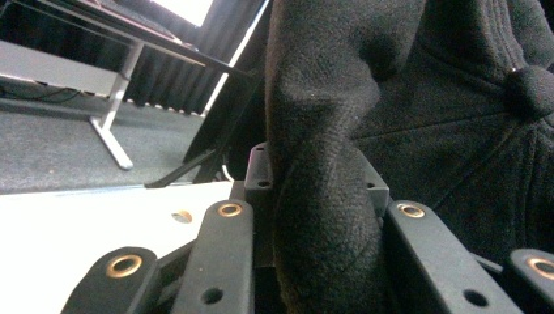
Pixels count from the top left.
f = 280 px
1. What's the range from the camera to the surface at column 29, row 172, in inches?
46
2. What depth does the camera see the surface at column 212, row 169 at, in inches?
63
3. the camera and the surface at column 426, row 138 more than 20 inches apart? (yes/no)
No.
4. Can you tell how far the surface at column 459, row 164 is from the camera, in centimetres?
17
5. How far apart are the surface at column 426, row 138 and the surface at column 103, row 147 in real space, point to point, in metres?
1.77
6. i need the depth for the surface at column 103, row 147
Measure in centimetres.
158
